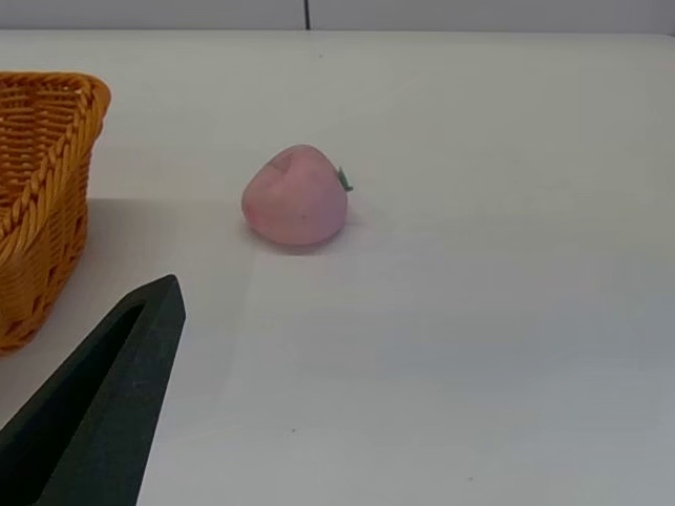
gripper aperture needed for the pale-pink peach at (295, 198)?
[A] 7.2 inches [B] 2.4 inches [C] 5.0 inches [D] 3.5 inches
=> [B]
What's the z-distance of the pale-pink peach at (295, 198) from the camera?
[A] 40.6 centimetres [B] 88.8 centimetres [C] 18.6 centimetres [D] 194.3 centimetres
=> [A]
